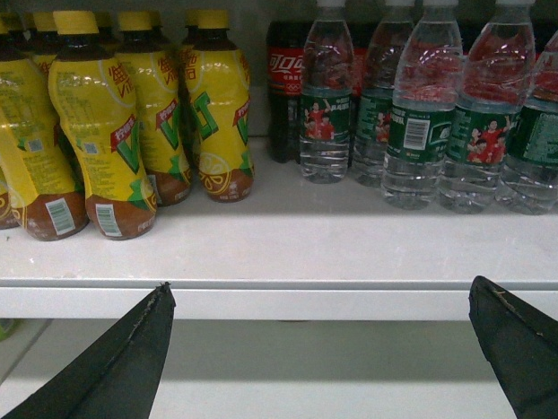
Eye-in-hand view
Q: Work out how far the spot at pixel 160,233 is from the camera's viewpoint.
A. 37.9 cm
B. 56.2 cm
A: A
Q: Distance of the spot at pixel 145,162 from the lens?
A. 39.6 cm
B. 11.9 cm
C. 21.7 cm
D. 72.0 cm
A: A
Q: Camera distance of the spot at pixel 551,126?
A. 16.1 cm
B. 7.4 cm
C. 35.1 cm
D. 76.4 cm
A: C
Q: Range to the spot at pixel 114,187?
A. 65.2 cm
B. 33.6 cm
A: B
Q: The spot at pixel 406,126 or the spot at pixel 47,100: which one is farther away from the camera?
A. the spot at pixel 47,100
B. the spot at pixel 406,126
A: B
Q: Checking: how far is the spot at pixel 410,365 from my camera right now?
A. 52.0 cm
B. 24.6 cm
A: A
